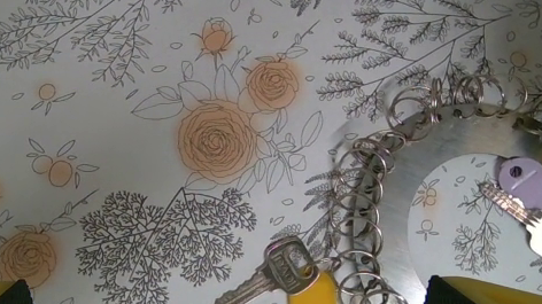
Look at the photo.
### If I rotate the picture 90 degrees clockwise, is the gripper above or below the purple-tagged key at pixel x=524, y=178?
Above.

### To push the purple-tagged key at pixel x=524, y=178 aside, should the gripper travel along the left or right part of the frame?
Right.

